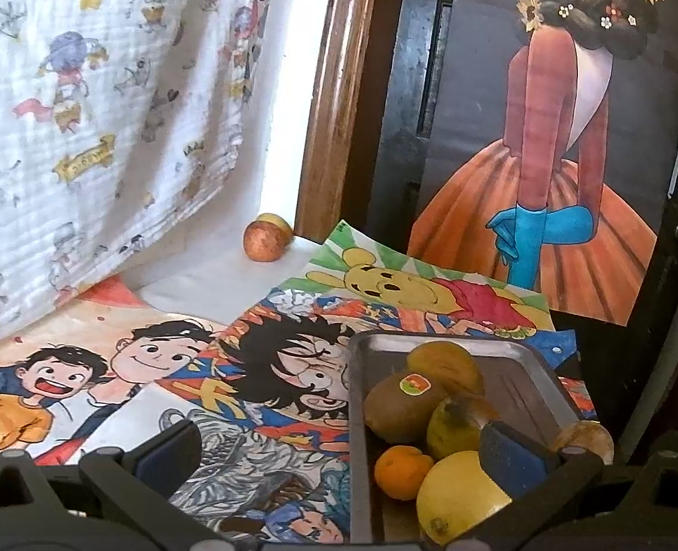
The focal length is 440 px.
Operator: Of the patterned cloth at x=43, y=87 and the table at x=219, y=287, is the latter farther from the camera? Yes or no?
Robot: yes
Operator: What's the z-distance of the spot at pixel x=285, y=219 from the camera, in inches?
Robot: It's roughly 29 inches from the lens.
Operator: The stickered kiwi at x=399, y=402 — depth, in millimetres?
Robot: 280 millimetres.
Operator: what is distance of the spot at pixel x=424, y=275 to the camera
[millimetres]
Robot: Looks like 684 millimetres.
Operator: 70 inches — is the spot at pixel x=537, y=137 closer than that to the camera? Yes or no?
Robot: yes
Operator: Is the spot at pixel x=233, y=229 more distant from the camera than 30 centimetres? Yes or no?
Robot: yes
